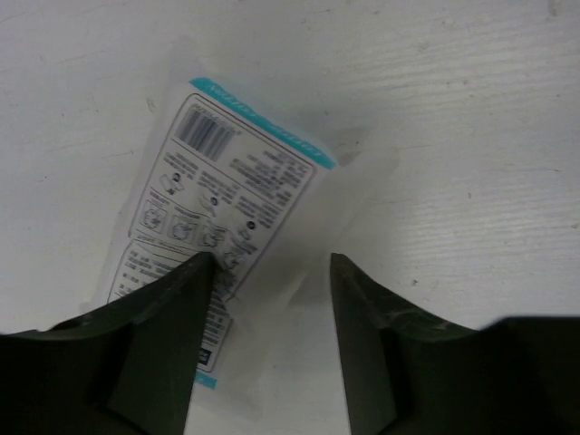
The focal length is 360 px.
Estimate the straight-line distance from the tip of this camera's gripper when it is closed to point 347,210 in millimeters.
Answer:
41

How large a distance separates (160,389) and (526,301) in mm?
156

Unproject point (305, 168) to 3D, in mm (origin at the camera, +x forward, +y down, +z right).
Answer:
(123, -18, 8)

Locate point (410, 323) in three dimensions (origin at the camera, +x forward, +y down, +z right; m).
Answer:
(0.076, 0.022, 0.027)

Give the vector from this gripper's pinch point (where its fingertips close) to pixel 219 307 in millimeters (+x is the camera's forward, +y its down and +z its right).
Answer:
(2, 20, -22)

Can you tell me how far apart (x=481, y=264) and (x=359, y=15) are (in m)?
0.118

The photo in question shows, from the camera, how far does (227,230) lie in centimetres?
13.6

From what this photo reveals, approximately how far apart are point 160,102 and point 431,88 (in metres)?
0.121

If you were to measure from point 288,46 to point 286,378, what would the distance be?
16.6 cm

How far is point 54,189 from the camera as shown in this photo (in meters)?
0.192

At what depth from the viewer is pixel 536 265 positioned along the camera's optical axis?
15.3 centimetres

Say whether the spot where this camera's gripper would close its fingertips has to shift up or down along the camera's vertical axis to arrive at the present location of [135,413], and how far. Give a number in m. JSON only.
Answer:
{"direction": "down", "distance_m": 0.025}

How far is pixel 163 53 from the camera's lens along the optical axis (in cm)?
16.1

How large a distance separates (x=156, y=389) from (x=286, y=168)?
0.252 feet

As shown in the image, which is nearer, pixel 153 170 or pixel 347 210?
pixel 153 170

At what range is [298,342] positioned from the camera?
18.7 cm

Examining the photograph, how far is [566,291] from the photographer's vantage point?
0.154 meters

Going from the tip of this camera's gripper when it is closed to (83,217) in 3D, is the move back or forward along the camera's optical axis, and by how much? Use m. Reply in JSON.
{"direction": "forward", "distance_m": 0.044}

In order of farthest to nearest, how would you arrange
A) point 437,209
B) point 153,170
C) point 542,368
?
point 437,209 → point 153,170 → point 542,368

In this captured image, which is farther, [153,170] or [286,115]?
[286,115]

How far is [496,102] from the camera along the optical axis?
0.140 meters

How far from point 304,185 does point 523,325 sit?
96 mm

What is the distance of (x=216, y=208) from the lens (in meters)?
0.133

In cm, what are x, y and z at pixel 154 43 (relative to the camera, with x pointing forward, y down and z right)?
(16.1, -8.1, -5.9)

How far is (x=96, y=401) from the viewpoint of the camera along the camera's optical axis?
63 millimetres

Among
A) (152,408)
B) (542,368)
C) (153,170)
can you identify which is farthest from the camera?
(153,170)
